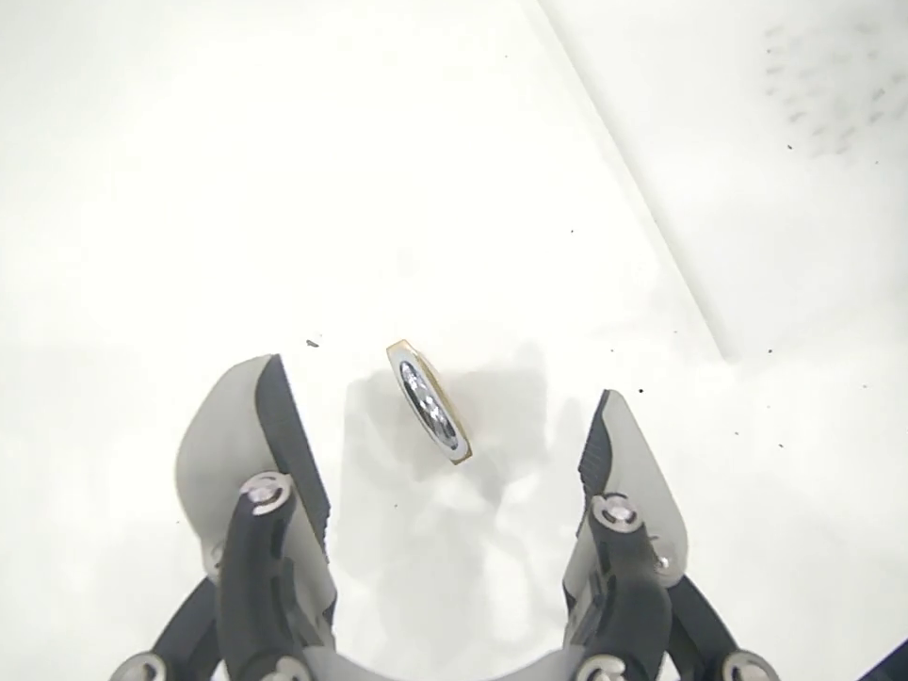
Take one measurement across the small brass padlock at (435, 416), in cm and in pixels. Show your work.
True size: about 4.6 cm
Edge pixels: (397, 343), (459, 461)
Size in the image = sqrt((459 - 397)^2 + (461 - 343)^2) = 133 px
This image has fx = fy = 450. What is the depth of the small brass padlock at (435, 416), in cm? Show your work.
Distance from the camera = focal length * true size / size in the image = 450 * 4.6 / 133 = 15.6 cm
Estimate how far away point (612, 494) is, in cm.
8.3
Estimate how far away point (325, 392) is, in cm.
18.1
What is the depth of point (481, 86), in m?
0.179
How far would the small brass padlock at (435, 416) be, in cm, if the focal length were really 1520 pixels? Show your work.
Distance from the camera = focal length * true size / size in the image = 1520 * 4.6 / 133 = 52.6 cm
